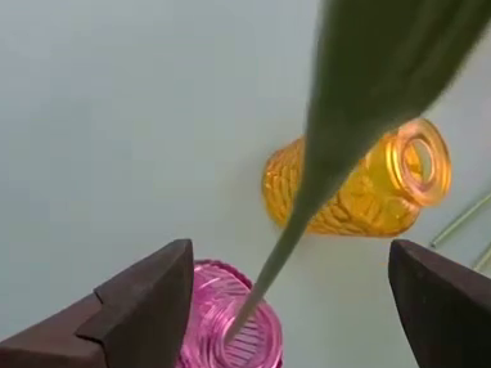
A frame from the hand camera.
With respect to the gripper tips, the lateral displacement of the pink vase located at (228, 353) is 2 cm to the left.
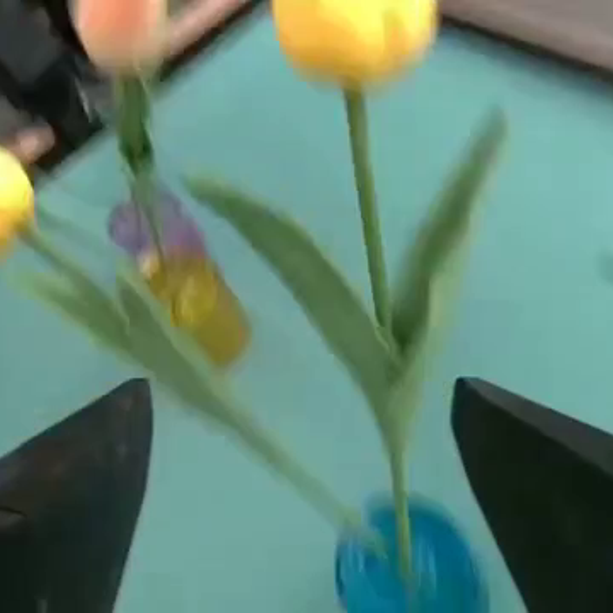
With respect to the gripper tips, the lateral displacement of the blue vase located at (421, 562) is 6 cm to the right.
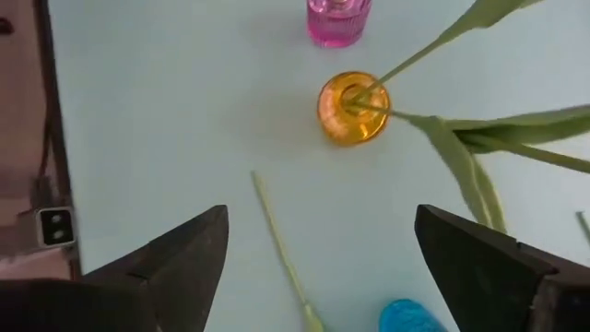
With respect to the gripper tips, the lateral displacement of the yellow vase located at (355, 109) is 4 cm to the right.
